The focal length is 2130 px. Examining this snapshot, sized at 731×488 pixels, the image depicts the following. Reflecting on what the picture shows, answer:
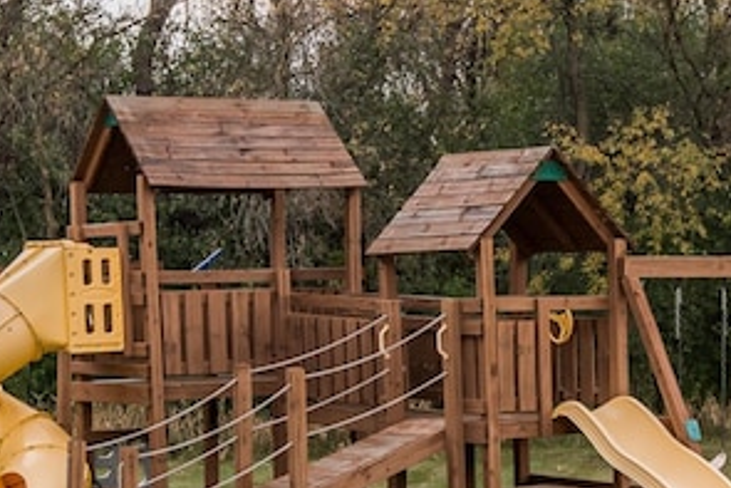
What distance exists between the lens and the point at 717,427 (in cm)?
2847

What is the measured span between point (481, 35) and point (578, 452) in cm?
747

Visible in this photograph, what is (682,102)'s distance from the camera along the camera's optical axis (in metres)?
29.8

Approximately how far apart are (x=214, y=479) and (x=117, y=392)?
146 cm

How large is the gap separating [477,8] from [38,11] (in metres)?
6.40

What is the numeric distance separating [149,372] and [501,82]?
15119 mm

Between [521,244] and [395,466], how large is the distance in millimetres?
3215

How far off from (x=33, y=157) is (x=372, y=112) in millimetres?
4874

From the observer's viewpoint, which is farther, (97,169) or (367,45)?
(367,45)

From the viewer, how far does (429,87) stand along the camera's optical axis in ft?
105

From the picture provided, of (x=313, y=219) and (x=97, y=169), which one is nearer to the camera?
(x=97, y=169)

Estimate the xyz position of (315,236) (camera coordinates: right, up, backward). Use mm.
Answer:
(-718, 107, -31052)

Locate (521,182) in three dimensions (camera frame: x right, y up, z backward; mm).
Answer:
(1154, 458, -15764)

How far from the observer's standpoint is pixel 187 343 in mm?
16999

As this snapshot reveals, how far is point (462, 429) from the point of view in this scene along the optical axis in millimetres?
15600

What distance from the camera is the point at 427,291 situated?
1214 inches

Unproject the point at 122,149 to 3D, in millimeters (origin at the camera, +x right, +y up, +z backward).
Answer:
(-2016, 781, -17834)

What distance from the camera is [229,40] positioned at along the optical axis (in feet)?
101

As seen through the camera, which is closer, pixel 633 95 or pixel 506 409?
pixel 506 409

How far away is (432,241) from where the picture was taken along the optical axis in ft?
52.8

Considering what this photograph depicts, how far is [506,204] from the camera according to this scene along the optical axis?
15678mm
